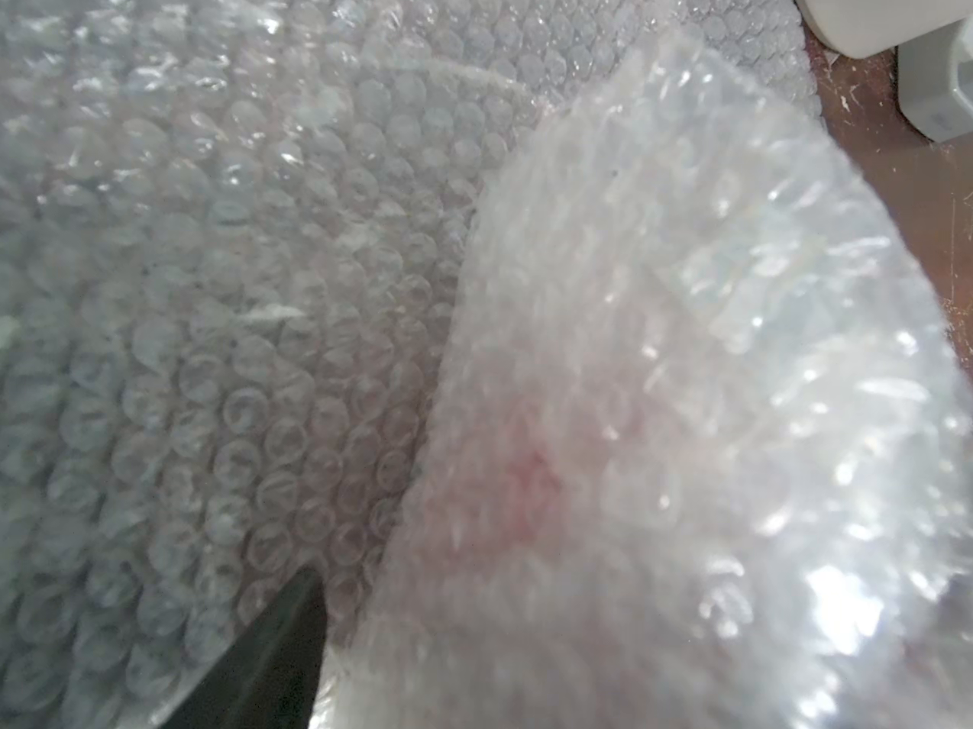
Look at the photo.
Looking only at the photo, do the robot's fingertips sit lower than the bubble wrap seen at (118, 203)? yes
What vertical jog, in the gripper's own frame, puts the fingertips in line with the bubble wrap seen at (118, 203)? 5.6 centimeters up
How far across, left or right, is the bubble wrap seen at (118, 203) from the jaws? 7.8 centimeters left
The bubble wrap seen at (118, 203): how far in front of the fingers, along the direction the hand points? ~4.1 centimeters
